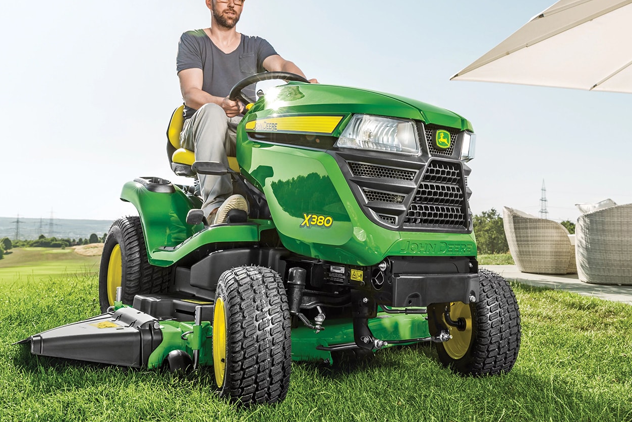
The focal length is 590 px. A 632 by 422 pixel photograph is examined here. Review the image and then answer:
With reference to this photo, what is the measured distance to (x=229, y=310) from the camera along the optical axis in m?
1.89

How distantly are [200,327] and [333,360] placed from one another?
0.64 m

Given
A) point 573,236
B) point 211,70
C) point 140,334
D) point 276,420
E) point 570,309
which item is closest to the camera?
point 276,420

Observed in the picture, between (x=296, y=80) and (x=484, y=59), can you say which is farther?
(x=484, y=59)

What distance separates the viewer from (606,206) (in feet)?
18.3

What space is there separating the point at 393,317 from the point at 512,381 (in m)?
0.52

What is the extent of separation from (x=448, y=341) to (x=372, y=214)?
934 mm

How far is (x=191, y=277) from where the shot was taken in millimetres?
2517

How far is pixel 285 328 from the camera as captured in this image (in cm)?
188

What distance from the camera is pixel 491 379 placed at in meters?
2.23

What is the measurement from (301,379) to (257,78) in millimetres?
1219

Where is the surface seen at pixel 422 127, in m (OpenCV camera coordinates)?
(0.35, -0.28, 1.92)

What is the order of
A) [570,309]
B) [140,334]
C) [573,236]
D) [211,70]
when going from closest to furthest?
[140,334] < [211,70] < [570,309] < [573,236]

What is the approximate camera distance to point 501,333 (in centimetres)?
224

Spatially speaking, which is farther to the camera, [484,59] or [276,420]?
[484,59]

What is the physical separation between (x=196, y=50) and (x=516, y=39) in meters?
2.41

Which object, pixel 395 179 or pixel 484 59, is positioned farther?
pixel 484 59

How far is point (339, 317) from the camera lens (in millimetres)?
2400

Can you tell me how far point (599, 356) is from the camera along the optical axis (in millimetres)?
2742

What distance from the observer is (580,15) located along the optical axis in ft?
12.7

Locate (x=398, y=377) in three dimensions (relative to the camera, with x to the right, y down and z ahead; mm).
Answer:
(319, 640, 2281)

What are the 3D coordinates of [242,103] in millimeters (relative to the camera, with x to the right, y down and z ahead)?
(-327, -481, 2656)

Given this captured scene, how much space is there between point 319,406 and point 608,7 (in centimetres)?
338
